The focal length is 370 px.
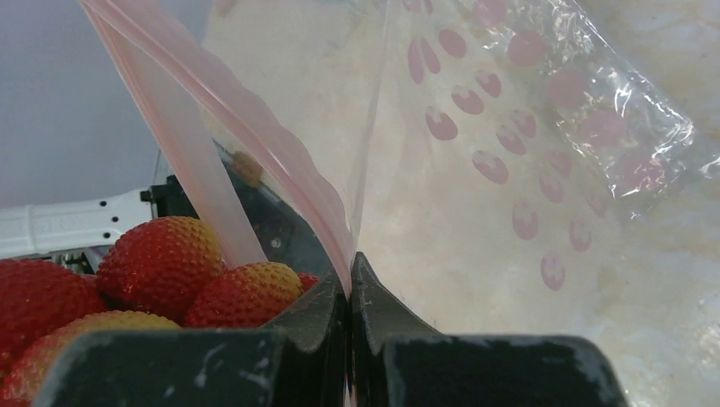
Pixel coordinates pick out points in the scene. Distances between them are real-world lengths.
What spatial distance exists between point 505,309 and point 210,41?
1.942ft

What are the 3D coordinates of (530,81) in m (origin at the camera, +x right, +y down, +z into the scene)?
(0.144, -0.106, 0.309)

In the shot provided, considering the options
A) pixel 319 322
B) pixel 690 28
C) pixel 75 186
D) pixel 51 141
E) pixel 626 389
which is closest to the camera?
pixel 319 322

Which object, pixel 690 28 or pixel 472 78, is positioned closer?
pixel 690 28

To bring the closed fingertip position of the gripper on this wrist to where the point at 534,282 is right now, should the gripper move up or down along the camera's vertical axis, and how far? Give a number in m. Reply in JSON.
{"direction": "down", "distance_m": 0.046}

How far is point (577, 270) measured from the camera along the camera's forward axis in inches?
11.69

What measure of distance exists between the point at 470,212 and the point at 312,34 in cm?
30.0

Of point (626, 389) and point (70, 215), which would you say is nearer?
point (626, 389)

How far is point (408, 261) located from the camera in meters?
0.40

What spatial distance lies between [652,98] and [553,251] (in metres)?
0.13

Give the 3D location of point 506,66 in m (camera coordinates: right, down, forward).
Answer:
(0.128, -0.122, 0.320)

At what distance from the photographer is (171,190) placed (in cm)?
43.5

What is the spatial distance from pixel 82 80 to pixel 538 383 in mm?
744

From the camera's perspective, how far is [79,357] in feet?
0.10

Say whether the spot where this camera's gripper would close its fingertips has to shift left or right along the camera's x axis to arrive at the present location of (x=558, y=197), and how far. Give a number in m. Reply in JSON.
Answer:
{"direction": "right", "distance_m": 0.168}

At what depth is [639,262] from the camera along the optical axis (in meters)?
0.27

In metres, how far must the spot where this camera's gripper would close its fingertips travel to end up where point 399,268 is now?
0.26

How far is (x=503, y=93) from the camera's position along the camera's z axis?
323 mm

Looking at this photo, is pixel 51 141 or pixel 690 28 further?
pixel 51 141

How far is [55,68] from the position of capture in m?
0.55

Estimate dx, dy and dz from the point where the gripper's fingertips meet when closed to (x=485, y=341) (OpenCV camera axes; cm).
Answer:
(1.5, -0.8, -11.6)

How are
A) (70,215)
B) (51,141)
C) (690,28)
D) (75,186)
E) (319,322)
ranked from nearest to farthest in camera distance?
(319,322), (690,28), (70,215), (51,141), (75,186)

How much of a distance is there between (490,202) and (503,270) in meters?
0.06

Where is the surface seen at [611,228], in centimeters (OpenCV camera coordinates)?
(19.4, 1.7, 28.0)

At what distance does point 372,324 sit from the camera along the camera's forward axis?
0.253 feet

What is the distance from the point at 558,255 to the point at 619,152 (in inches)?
3.65

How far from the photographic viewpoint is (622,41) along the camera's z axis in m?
0.27
